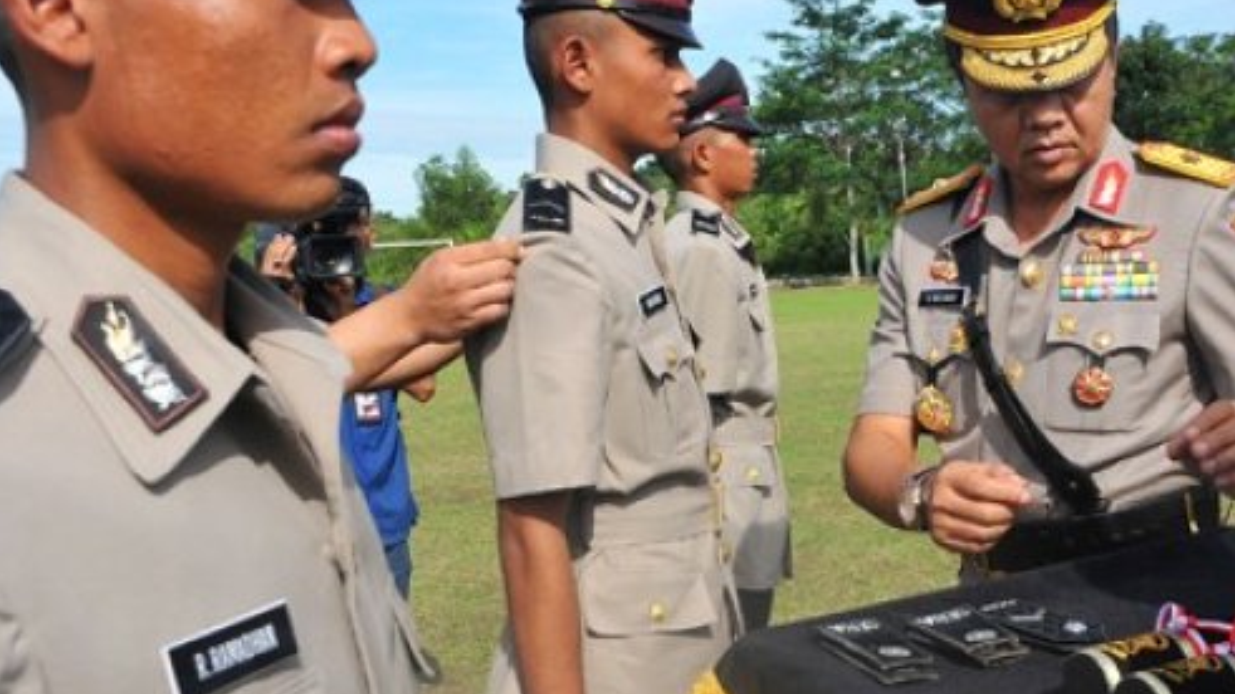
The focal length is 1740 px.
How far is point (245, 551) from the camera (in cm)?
111.5
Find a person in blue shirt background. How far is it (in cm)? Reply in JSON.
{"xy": [373, 403], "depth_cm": 293.8}
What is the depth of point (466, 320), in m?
1.782
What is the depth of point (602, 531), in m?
1.840
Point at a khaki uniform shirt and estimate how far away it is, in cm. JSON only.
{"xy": [620, 466], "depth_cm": 183.8}
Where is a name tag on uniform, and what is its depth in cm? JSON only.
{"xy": [227, 655], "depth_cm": 107.7}
